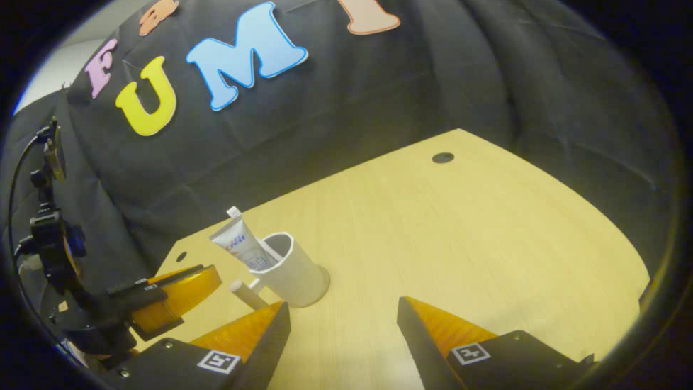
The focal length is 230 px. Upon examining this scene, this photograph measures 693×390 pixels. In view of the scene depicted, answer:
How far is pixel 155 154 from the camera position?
2.075 feet

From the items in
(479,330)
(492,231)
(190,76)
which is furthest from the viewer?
(190,76)

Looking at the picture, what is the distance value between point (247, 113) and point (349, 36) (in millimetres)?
401

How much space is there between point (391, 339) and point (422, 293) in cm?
7.9

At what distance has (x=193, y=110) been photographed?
57.9cm

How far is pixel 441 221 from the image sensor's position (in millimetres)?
362

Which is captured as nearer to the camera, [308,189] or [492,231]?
[492,231]

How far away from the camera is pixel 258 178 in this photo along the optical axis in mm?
714

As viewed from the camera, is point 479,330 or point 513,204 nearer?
point 479,330

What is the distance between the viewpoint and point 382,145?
677mm

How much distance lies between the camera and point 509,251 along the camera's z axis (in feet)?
0.82

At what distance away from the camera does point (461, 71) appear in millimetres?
545

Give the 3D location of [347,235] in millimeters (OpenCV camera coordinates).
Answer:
(2, 88, 428)

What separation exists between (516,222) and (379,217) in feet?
0.85

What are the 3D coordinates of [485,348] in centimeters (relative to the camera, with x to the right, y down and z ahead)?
(6.2, 7.4, 6.3)

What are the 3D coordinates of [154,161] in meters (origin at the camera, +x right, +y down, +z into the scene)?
(-0.744, -0.163, 0.646)

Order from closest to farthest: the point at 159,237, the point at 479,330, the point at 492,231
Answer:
the point at 479,330
the point at 492,231
the point at 159,237

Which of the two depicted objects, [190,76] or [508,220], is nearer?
[508,220]

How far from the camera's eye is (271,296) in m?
0.34

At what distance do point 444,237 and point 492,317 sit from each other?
0.17 meters

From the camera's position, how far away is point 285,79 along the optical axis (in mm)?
558

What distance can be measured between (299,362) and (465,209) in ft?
1.23

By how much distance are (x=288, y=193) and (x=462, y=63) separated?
0.76m
